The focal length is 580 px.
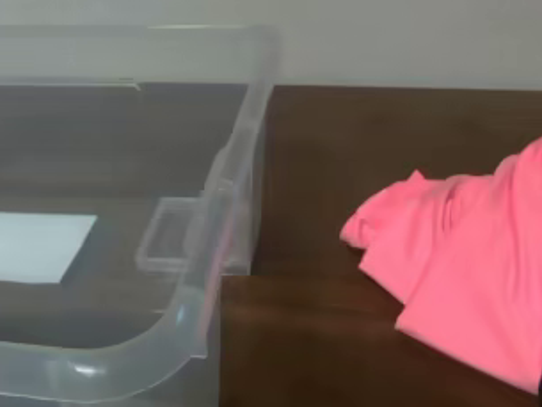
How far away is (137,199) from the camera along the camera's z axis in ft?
1.387

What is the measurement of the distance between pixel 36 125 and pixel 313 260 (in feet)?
0.707

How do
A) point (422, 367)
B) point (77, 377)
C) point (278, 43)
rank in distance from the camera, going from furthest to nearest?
point (278, 43), point (422, 367), point (77, 377)

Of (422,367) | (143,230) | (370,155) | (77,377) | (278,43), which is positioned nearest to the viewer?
(77,377)

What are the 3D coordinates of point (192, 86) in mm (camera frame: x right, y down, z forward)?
(-51, -77, 374)

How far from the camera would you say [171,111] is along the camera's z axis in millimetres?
384

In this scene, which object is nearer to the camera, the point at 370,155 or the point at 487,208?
the point at 487,208

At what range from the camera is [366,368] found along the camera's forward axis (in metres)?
0.308

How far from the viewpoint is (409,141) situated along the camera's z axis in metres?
0.509

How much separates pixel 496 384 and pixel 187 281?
0.657 feet

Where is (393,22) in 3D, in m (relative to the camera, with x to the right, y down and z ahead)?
(0.121, -0.180, 0.563)

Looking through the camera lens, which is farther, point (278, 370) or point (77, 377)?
point (278, 370)

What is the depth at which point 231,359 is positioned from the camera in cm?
31.6

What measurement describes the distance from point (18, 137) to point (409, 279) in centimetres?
28.6

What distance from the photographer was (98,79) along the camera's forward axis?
37.9cm

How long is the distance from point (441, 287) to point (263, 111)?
0.134 metres

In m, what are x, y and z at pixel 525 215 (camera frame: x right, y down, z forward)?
(0.139, 0.006, 0.319)

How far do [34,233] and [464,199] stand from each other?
0.934 ft

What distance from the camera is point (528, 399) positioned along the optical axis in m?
0.289

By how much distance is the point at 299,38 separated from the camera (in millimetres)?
585

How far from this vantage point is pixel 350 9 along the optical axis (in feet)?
1.831

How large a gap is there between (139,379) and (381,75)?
0.509 meters
